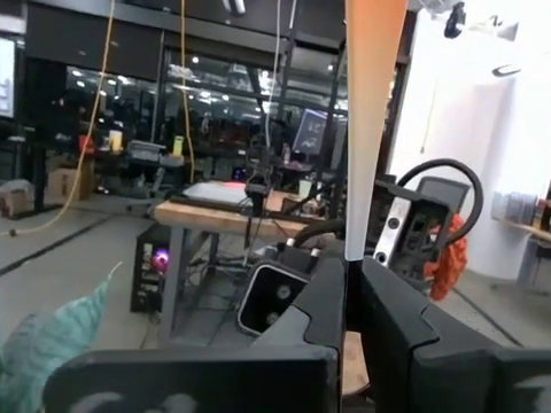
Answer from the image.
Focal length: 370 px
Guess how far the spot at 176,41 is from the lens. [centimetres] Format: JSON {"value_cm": 406.9}
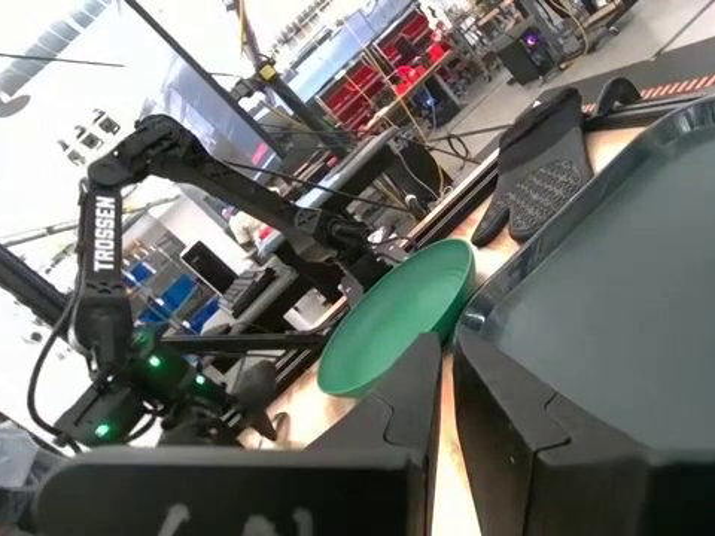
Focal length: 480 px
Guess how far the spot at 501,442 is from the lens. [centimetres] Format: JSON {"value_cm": 6.7}
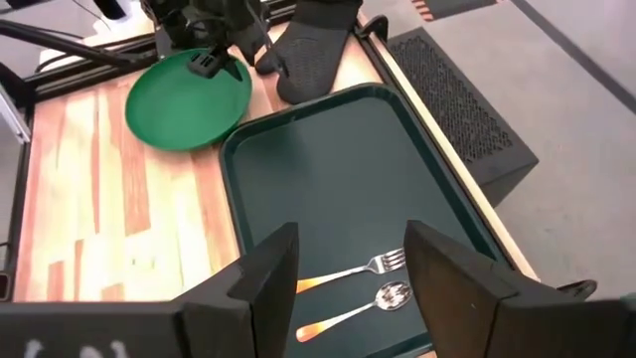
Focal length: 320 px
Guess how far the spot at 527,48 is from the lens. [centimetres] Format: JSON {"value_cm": 208.5}
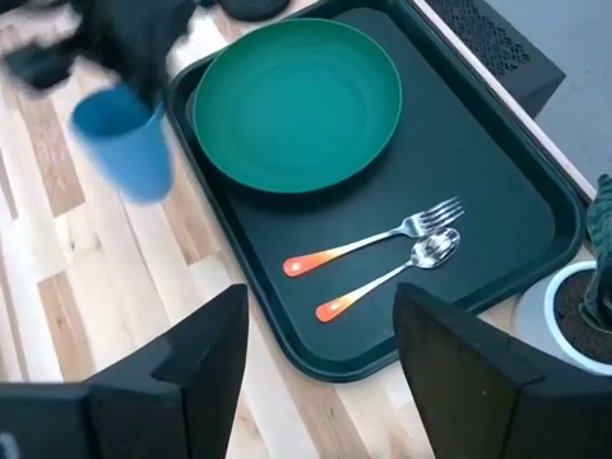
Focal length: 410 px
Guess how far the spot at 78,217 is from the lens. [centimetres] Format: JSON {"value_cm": 50.4}
